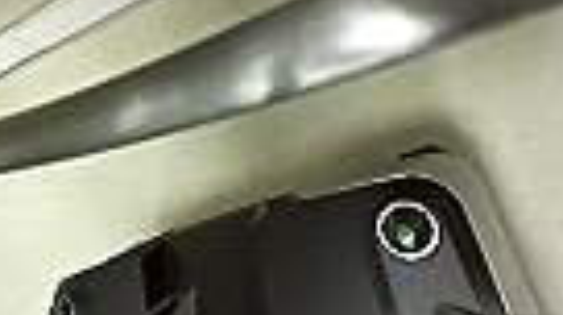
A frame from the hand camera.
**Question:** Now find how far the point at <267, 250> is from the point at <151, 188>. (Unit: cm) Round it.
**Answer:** That's roughly 53cm.

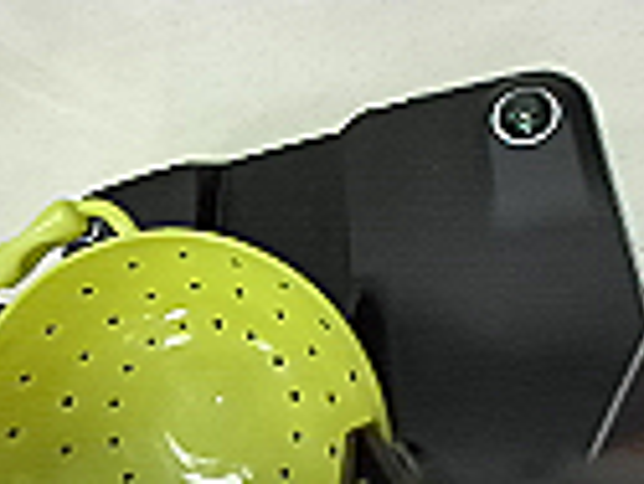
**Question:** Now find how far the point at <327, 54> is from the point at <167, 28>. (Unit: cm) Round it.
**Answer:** That's roughly 42cm.

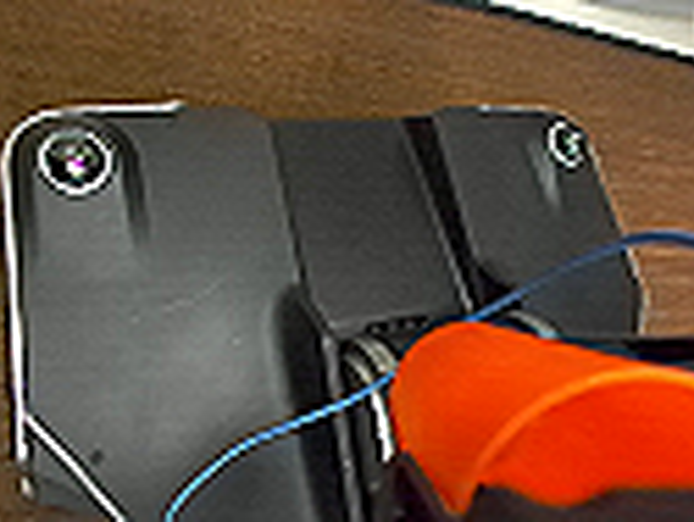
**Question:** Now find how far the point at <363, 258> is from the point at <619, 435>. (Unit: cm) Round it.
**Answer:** That's roughly 36cm.

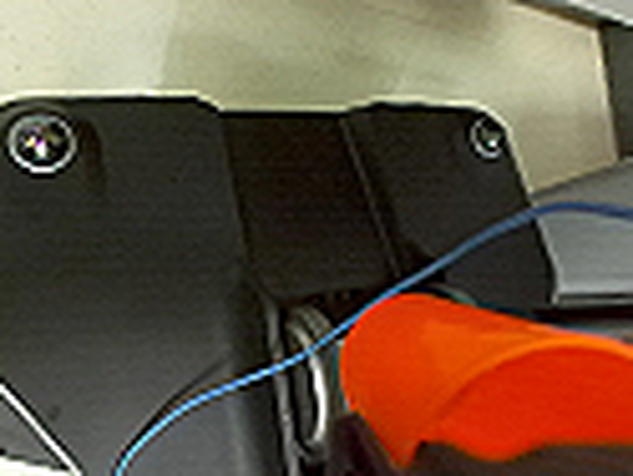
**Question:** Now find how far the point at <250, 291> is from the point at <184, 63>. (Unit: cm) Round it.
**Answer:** That's roughly 53cm.

